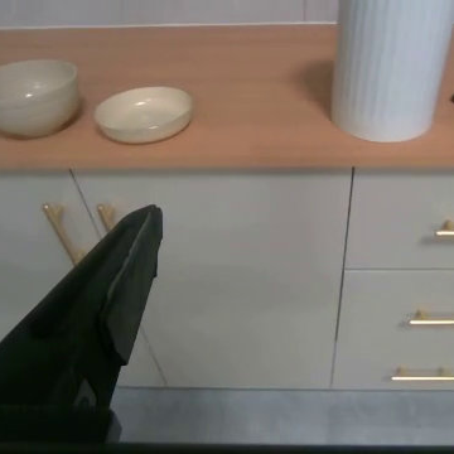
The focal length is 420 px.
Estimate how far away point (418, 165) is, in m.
0.504
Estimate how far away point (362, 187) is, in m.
0.543
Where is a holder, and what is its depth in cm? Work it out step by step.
Position in the image: (390, 66)
Endpoints: (335, 65), (443, 73)
Size in the image = √((443 − 335)² + (73 − 65)²) = 108 px
Physical size ≈ 12.7 cm
Depth = focal length × physical size / size in the image = 420 × 12.7 / 108 = 49.4 cm
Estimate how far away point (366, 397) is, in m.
1.029
